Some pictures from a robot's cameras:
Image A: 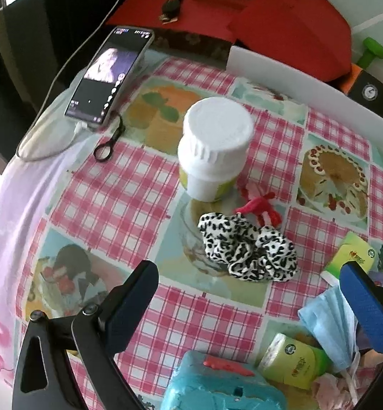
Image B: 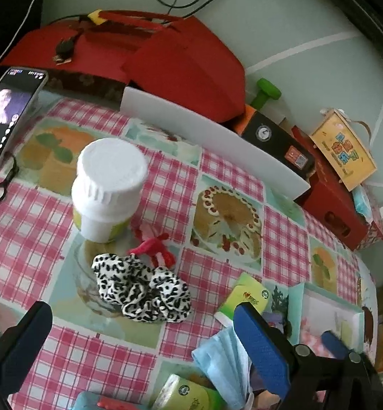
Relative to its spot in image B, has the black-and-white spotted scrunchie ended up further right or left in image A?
right
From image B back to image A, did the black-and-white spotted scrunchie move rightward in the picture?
yes
